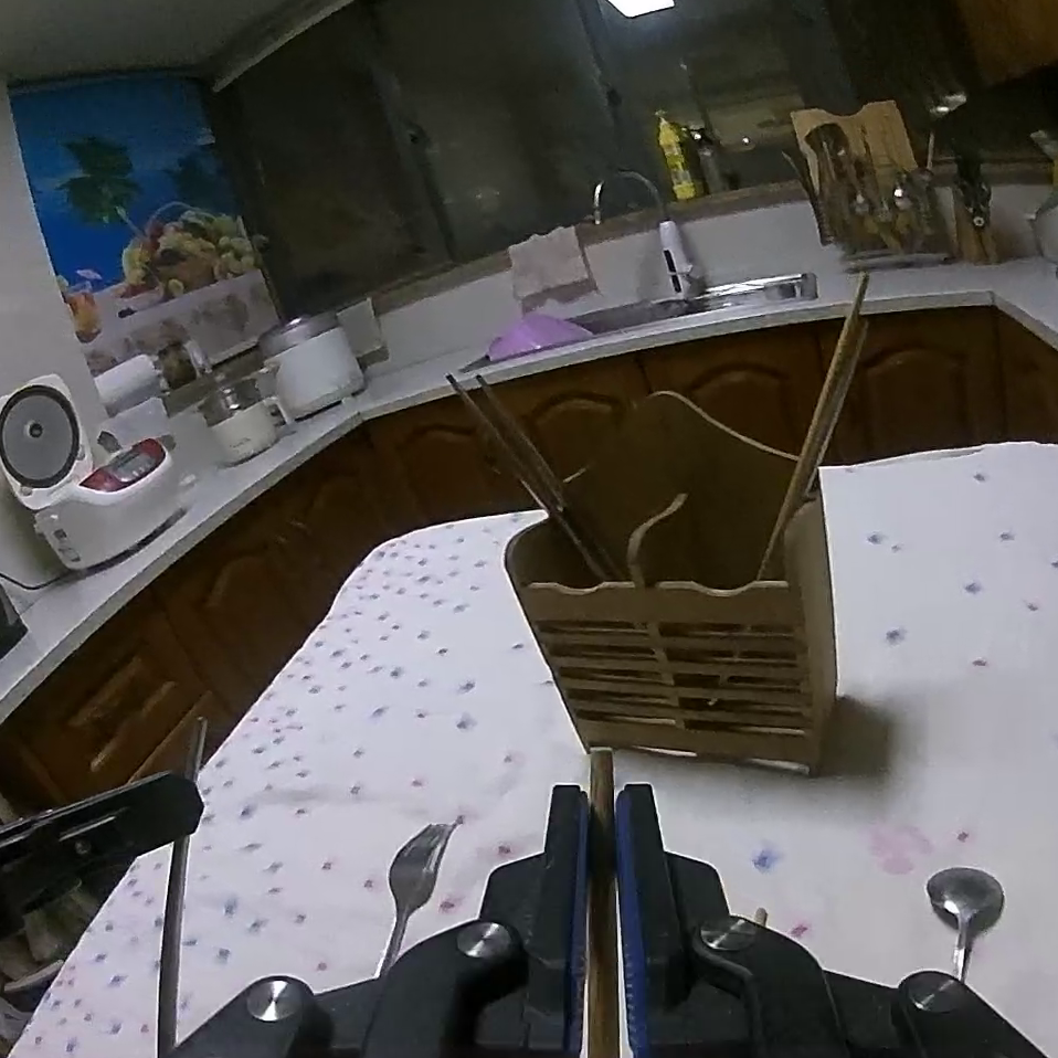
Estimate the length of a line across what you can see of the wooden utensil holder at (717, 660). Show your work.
True size ≈ 18.3 cm
Opposite edges: (658, 749), (690, 403)
Size in pixels = √((690 - 658)² + (749 - 403)²) = 347 px
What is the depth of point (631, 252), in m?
1.627
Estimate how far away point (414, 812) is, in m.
0.392
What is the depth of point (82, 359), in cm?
127.3
